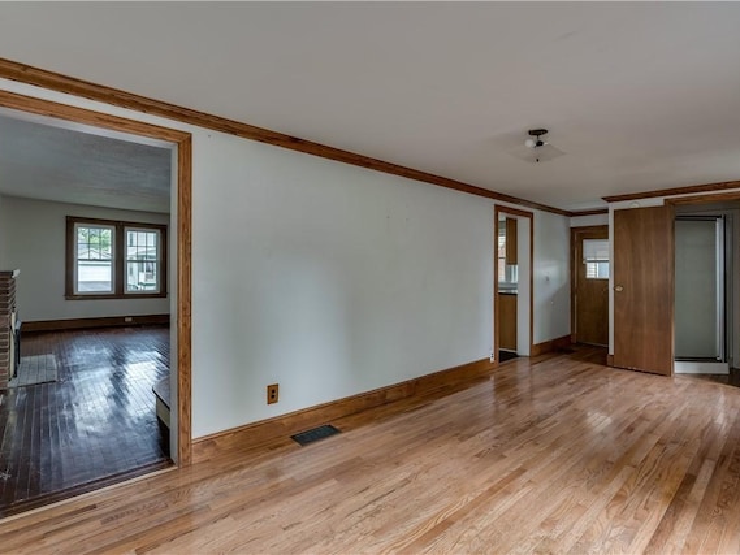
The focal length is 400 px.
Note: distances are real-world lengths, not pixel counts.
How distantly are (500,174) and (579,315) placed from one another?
3668 mm

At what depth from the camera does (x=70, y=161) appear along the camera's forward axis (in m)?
4.66

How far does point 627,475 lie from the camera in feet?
7.85

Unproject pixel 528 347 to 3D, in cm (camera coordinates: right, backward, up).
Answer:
(228, -564, -101)

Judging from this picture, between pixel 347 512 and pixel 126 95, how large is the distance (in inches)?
103

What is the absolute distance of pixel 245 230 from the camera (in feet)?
9.41

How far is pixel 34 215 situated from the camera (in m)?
7.59

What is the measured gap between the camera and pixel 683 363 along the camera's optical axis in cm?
480

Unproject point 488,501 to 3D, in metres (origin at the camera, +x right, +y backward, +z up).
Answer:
(0.65, -2.15, -1.22)

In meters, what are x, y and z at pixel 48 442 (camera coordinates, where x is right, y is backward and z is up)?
(-2.25, -2.90, -1.16)

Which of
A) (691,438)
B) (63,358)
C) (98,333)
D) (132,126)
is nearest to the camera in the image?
(132,126)

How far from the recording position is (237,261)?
2.83 metres

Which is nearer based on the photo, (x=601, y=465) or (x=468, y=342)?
(x=601, y=465)

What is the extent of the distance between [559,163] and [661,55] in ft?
6.08

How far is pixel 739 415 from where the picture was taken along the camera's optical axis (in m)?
3.36

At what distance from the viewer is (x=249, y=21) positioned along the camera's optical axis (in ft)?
5.38

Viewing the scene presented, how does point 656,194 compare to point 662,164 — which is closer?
point 662,164

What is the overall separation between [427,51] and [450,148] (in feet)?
4.91

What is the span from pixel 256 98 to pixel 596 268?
5913mm

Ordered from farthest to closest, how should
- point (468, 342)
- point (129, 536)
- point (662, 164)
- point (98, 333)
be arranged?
1. point (98, 333)
2. point (468, 342)
3. point (662, 164)
4. point (129, 536)

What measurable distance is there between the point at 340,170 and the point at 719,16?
2.51m

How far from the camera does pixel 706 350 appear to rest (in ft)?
16.1
